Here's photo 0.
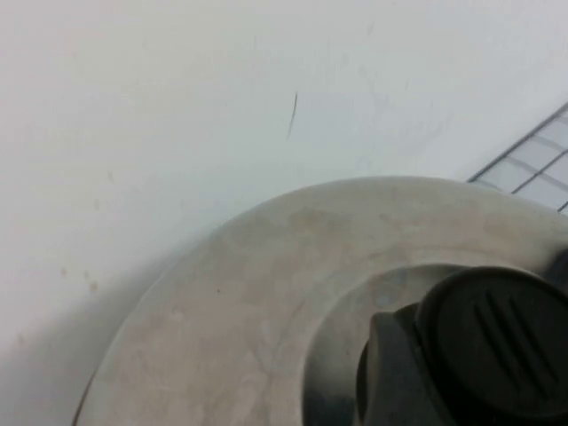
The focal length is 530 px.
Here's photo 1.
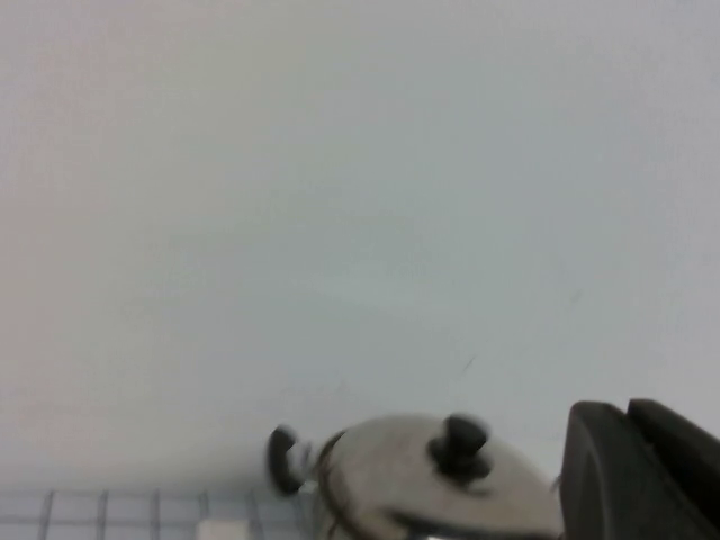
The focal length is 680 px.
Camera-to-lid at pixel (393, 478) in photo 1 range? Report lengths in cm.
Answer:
53.8 centimeters
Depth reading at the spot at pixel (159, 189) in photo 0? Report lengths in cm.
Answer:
29.0 centimeters
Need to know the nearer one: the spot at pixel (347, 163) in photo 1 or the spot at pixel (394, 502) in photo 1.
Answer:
The spot at pixel (394, 502) in photo 1
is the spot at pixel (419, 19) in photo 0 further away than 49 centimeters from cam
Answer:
Nope
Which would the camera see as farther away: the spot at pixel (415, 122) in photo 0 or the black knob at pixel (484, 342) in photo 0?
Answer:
The spot at pixel (415, 122) in photo 0
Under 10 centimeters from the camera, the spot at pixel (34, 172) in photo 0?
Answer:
Nope
